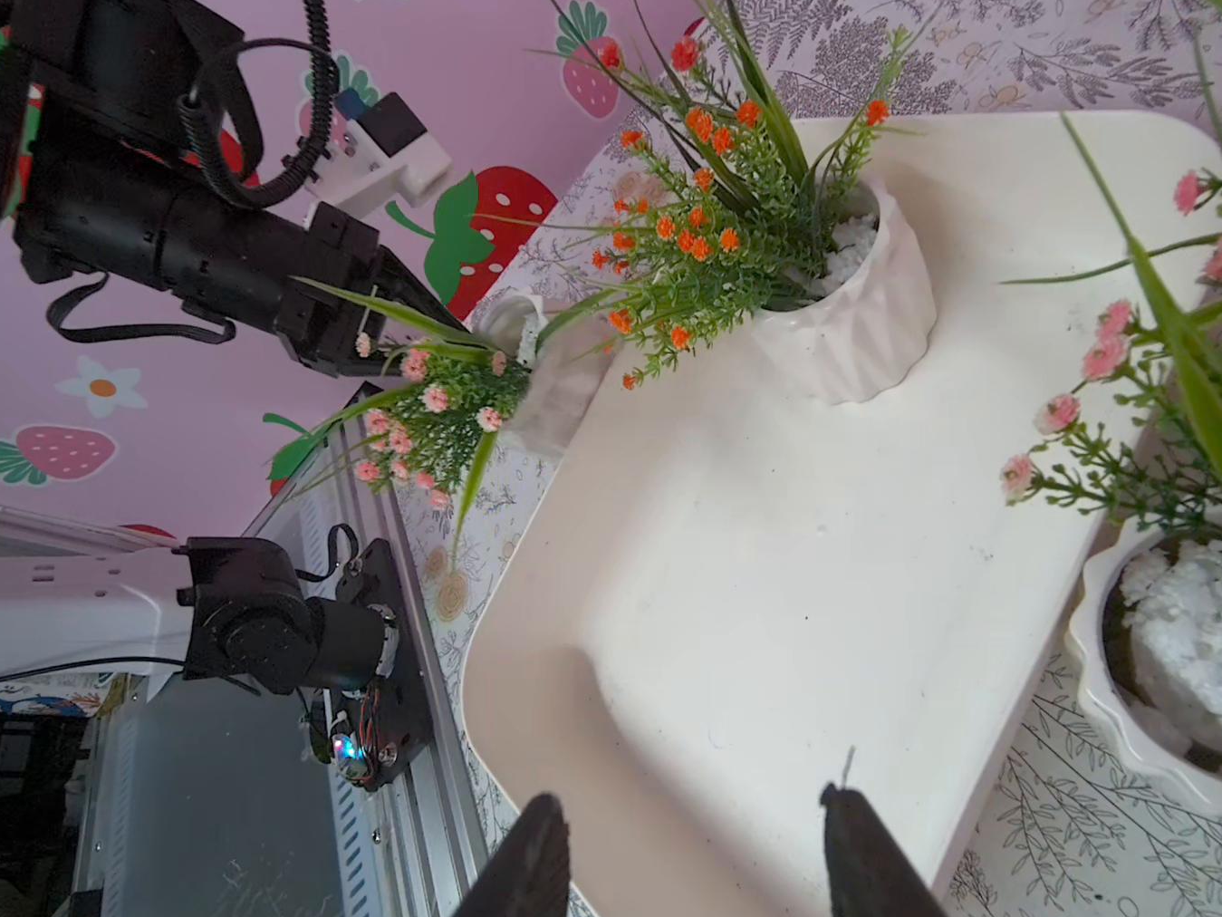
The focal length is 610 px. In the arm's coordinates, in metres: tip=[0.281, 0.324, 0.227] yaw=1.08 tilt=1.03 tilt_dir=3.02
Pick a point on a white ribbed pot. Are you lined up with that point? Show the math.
White ribbed pot: pixel (848, 344)
Spot straight below the gripper: (944, 824)
Gap right in the image ≈ -0.002 m
Gap up in the image ≈ 0.196 m
Image right, in the arm's axes = (cos(yaw), sin(yaw)) = (cos(1.08), sin(1.08)) = (0.471, 0.882)
Image up, in the arm's axes = (-sin(yaw), cos(yaw)) = (-0.882, 0.471)
Move = gap right × image right + gap up × image up = -0.002 × (0.471, 0.882) + 0.196 × (-0.882, 0.471) = (-0.174, 0.091) m
Target = tip + move = (0.281, 0.324) + (-0.174, 0.091) = (0.107, 0.415) m
Distance to move = √((-0.174)² + 0.091²) = 0.196 m
Lined up (within 0.02 m)? 0.196 ≥ 0.02, so no
